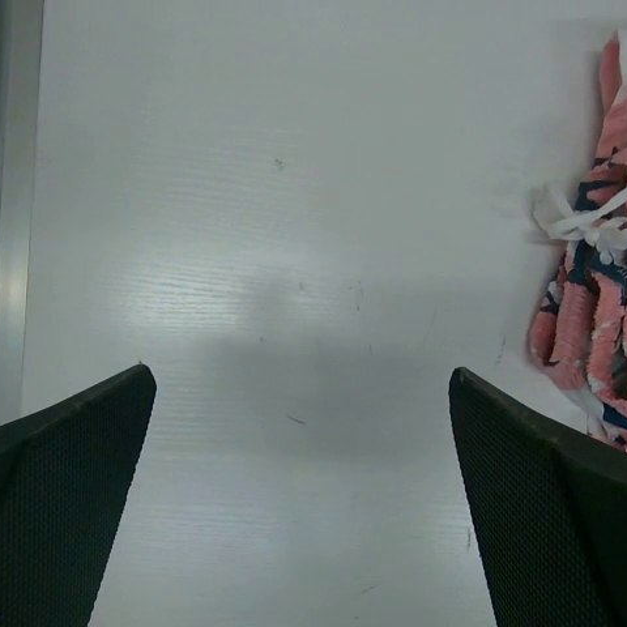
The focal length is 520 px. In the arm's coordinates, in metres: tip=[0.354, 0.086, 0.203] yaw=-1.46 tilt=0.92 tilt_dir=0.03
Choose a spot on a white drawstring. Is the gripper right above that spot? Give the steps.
White drawstring: at (619, 234)
Going straight down, the gripper lands at: (281, 353)
Gap right in the picture ≈ 0.209 m
Gap up in the picture ≈ 0.075 m
Picture right, in the arm's axes = (cos(yaw), sin(yaw)) = (cos(-1.46), sin(-1.46)) = (0.111, -0.994)
Picture up, in the arm's axes = (-sin(yaw), cos(yaw)) = (0.994, 0.111)
Move = gap right × picture right + gap up × picture up = 0.209 × (0.111, -0.994) + 0.075 × (0.994, 0.111) = (0.098, -0.199) m
Target = tip + move = (0.354, 0.086) + (0.098, -0.199) = (0.452, -0.113) m
Length of the move = √(0.098² + (-0.199)²) = 0.222 m
Lined up (within 0.02 m)? 0.222 ≥ 0.02, so no
